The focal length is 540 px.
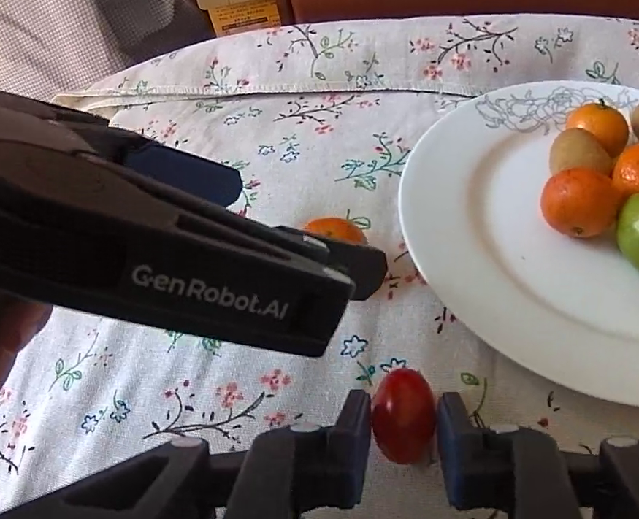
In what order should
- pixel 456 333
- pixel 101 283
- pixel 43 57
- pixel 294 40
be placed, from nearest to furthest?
pixel 101 283
pixel 456 333
pixel 294 40
pixel 43 57

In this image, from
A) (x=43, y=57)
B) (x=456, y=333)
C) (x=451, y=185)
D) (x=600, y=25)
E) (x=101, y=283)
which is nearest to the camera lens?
(x=101, y=283)

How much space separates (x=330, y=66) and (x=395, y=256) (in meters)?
0.154

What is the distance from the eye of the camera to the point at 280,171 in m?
0.283

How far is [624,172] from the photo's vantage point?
0.201 m

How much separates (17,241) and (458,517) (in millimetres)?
140

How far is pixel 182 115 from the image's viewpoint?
0.348 m

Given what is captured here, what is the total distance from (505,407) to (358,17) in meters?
0.274

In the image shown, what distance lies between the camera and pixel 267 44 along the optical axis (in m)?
0.340

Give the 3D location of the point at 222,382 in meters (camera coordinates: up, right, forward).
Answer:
(-0.047, -0.038, 0.205)

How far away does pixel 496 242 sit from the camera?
21.4 centimetres

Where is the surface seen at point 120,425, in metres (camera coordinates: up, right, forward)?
(-0.065, -0.082, 0.202)

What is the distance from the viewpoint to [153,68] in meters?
0.377

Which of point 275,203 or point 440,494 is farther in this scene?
point 275,203

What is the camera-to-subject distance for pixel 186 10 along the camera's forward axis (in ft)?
1.723

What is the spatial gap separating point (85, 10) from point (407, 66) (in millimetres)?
339

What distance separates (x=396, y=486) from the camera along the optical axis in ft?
0.529

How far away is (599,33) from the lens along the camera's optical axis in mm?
261

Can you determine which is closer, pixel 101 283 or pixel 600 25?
pixel 101 283

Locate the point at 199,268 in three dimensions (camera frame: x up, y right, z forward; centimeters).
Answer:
(-0.2, -2.4, 10.7)

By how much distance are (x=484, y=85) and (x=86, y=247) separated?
264 mm
